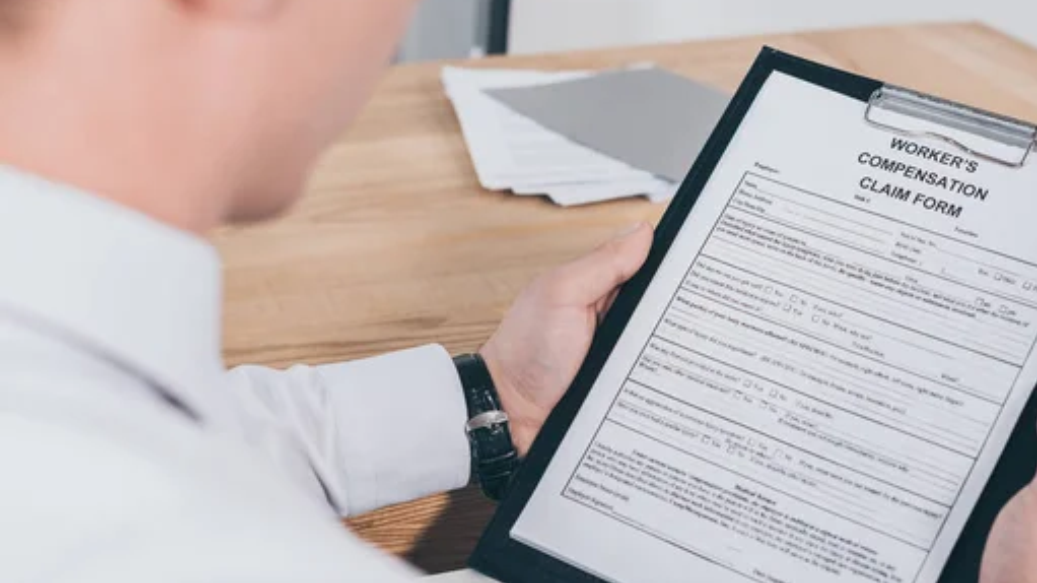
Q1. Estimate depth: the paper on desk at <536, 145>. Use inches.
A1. Approximately 67 in.

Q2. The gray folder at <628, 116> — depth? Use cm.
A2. That's 177 cm.

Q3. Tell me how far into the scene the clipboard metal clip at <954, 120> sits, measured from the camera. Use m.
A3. The depth is 1.31 m.

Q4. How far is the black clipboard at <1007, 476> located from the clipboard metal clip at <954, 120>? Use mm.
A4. Roughly 230 mm.

